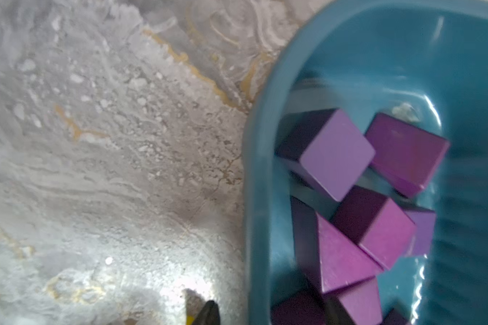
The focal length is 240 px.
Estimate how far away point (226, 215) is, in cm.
13.0
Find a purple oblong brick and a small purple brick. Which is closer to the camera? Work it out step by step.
Purple oblong brick: pixel (369, 218), depth ≈ 12.8 cm
Small purple brick: pixel (325, 150), depth ≈ 10.8 cm
Depths: 10.8 < 12.8
Closer: small purple brick
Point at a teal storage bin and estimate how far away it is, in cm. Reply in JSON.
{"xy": [458, 63], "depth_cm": 11.7}
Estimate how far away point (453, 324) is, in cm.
17.0
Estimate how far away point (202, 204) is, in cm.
12.4
